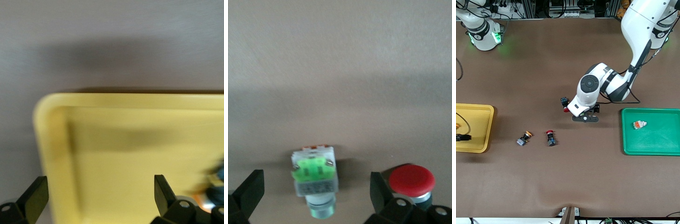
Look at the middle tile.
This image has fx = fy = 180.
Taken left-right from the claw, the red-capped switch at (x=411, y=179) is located 8.4 centimetres right.
